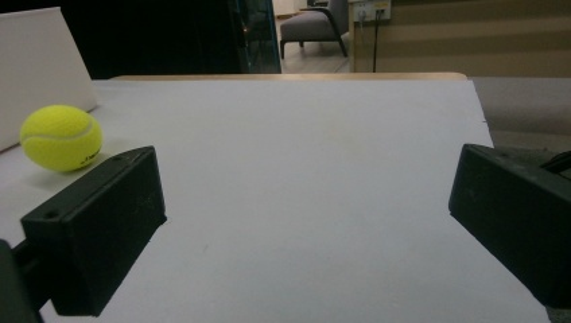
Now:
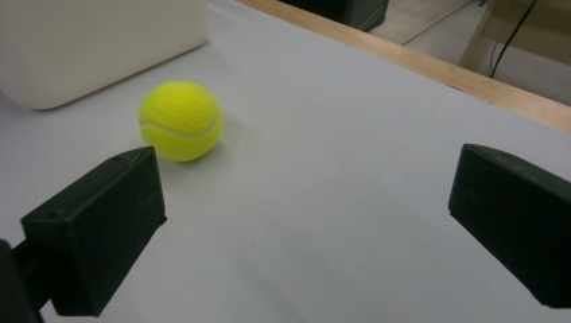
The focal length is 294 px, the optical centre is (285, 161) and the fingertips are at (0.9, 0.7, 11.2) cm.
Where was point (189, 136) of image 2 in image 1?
[67, 138]
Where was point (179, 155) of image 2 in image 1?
[62, 158]
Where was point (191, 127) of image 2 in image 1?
[68, 129]
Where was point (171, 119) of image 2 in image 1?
[47, 126]
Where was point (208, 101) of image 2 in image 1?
[81, 112]
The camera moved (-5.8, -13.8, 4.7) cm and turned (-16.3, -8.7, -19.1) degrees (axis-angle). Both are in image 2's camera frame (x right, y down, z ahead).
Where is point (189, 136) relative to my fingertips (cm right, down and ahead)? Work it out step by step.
Same point in image 1: (67, 138)
Lens distortion: small
With the camera's turn undone = (67, 138) rotated by (16.3, 8.7, 19.1) degrees = (145, -8)
Disparity in y = -8 − 136 = -144 px
Pixels from centre = -8 − 161 = -169 px
Depth = (focal length × move down − pixels from centre × move ahead) ÷ disparity = (294 × (-13.8) − (-169) × 4.7) ÷ (-144) = (-4057.2 − (-794.3)) ÷ (-144) = -3262.9 ÷ (-144) = 22.7 cm
Right of the camera = (x − centre x) × depth ÷ focal length = (189 − 285) × 22.7 ÷ 294 = -7.4 cm
Down from the camera = (y − centre y) × depth ÷ focal length = (136 − 161) × 22.7 ÷ 294 = -1.9 cm
Offset = (right, down, depth) − fingertips = (-7.4, -1.9, 22.7) − (0.9, 0.7, 11.2) = (-8.3, -2.6, 11.5) cm
Between the fingers? no
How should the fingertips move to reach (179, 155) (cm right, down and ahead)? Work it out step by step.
Same point in image 1: (62, 158)
Lens distortion: small
With the camera's turn undone = (62, 158) rotated by (16.3, 8.7, 19.1) degrees = (138, 12)
Disparity in y = 12 − 155 = -143 px
Pixels from centre = 12 − 161 = -149 px
Depth = (focal length × move down − pixels from centre × move ahead) ÷ disparity = (294 × (-13.8) − (-149) × 4.7) ÷ (-143) = (-4057.2 − (-700.3)) ÷ (-143) = -3356.9 ÷ (-143) = 23.5 cm
Right of the camera = (x − centre x) × depth ÷ focal length = (179 − 285) × 23.5 ÷ 294 = -8.5 cm
Down from the camera = (y − centre y) × depth ÷ focal length = (155 − 161) × 23.5 ÷ 294 = -0.5 cm
Offset = (right, down, depth) − fingertips = (-8.5, -0.5, 23.5) − (0.9, 0.7, 11.2) = (-9.4, -1.2, 12.3) cm
Between the fingers? no
